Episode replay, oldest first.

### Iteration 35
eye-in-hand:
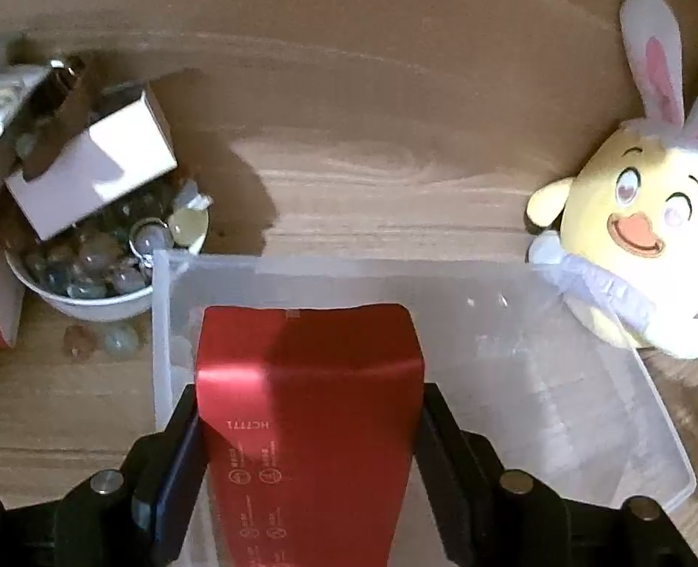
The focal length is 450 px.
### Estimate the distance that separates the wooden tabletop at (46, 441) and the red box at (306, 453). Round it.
Approximately 16cm.

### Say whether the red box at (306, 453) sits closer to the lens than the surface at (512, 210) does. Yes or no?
Yes


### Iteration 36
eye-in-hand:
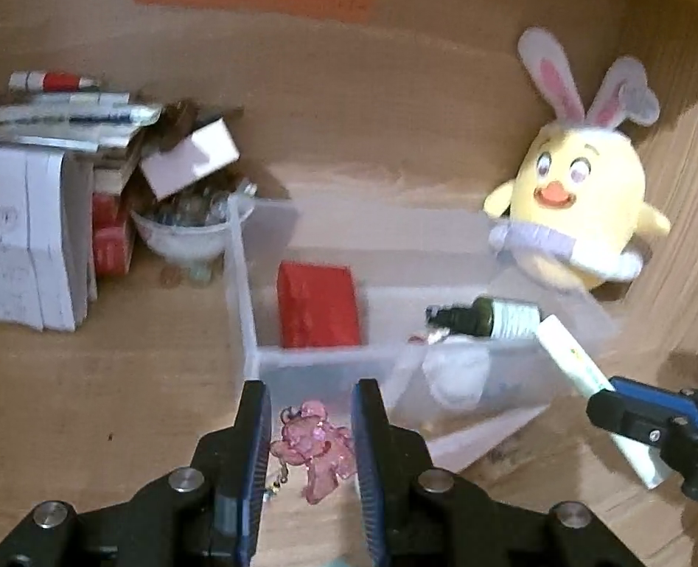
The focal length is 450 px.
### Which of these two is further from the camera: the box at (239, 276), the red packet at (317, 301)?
My answer is the red packet.

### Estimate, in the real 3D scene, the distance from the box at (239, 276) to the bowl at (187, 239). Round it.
I get 11cm.


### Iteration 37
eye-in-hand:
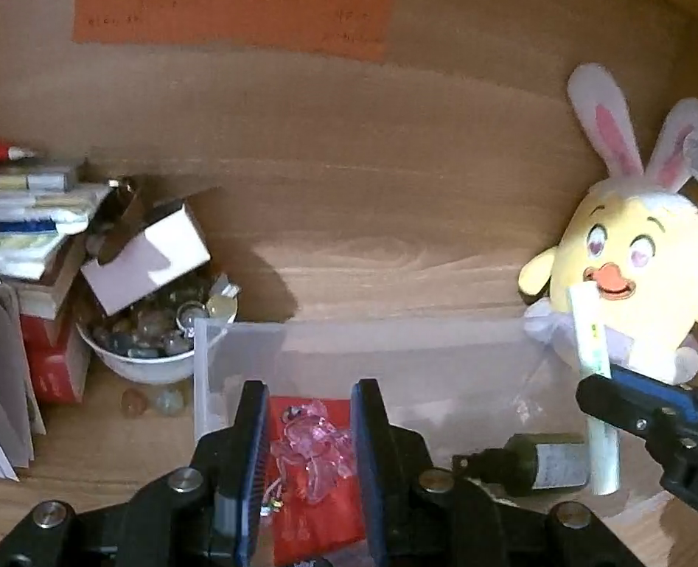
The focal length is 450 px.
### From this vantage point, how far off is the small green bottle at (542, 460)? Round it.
Close to 24cm.

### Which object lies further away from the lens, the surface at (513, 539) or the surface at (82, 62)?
My answer is the surface at (82, 62).

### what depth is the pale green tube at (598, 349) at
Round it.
That's 20cm.

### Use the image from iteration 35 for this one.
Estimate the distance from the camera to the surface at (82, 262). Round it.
Roughly 18cm from the viewpoint.

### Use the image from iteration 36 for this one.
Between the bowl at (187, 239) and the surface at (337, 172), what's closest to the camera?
The bowl at (187, 239) is nearer the lens.


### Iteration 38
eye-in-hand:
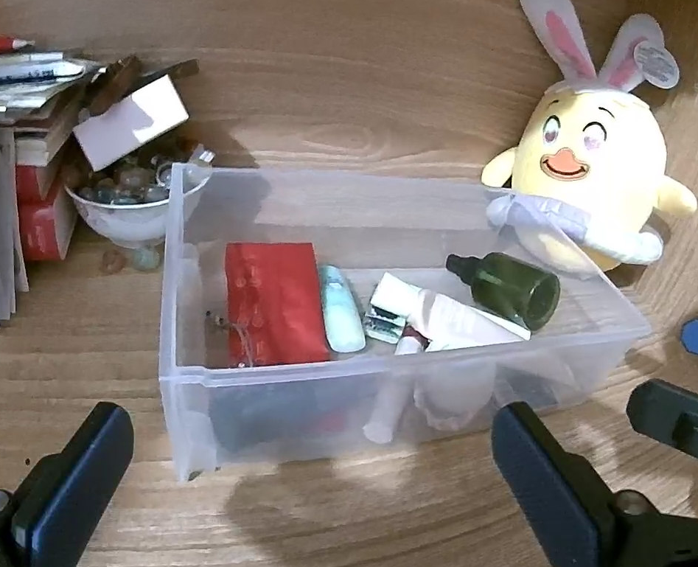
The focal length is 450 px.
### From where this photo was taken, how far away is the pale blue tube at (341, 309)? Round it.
About 27cm from the camera.

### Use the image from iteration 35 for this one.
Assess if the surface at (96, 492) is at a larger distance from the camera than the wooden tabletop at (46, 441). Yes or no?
No

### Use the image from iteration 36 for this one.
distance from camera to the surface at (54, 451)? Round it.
It's roughly 21cm from the lens.

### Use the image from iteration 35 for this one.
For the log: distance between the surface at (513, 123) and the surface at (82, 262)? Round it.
approx 30cm

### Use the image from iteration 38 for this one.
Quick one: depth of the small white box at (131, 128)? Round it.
26cm from the camera.

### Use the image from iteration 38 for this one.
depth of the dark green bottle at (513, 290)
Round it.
29cm or so.

